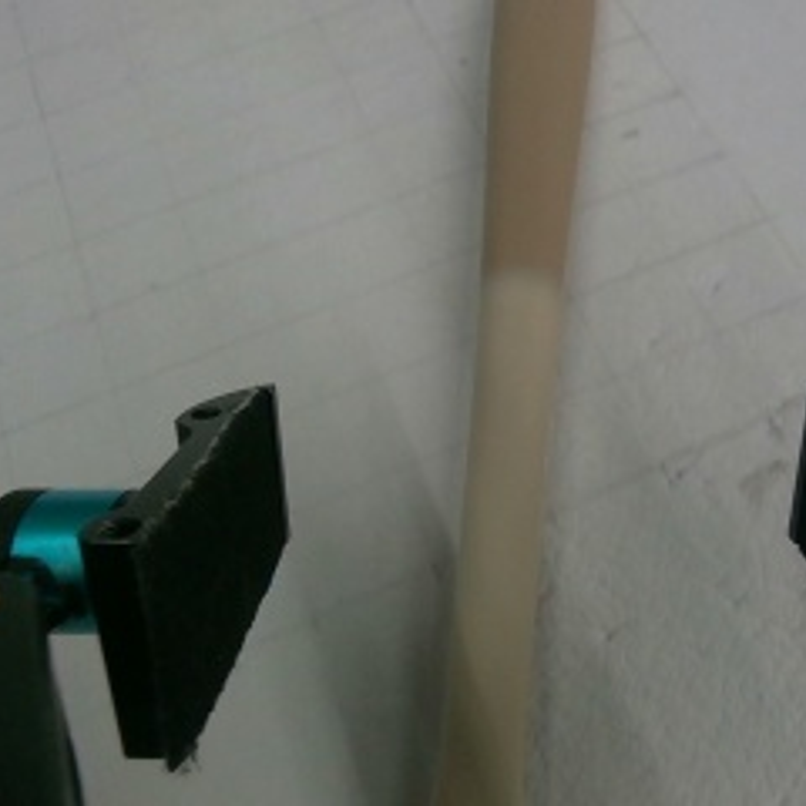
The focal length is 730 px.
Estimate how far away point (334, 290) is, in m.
0.157
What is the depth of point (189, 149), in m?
0.171
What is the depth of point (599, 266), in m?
0.156
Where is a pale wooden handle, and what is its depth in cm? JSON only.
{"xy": [539, 152], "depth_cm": 16.4}
